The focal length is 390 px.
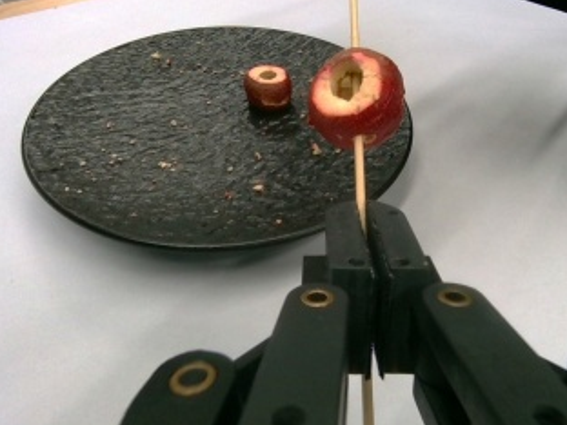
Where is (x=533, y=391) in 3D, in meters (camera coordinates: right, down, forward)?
(0.031, 0.022, 0.046)

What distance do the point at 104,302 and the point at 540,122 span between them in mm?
290

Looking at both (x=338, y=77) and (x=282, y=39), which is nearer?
(x=338, y=77)

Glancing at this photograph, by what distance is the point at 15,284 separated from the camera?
17.6 centimetres

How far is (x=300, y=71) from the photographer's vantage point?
27.4cm

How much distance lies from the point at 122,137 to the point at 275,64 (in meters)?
0.117

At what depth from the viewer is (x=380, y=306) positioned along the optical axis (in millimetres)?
80

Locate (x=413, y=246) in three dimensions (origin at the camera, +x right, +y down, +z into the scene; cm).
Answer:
(2.8, 0.7, 8.2)

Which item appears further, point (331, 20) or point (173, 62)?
point (331, 20)

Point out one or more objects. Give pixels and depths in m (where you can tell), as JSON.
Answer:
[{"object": "plate", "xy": [115, 149], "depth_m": 0.215}, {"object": "thin wooden skewer", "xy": [357, 173]}, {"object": "smaller red ring", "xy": [268, 84]}, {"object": "cored red fruit slice", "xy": [357, 97], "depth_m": 0.091}]

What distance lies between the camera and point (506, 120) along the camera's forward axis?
0.861 feet

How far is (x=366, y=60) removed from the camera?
9.1cm

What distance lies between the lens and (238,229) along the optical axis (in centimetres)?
17.1

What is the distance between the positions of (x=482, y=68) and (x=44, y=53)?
1.139 feet

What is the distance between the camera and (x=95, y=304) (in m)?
0.169

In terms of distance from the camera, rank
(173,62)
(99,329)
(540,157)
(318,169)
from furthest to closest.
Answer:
1. (173,62)
2. (540,157)
3. (318,169)
4. (99,329)

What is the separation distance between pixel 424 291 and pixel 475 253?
0.442 ft

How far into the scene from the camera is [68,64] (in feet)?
0.993
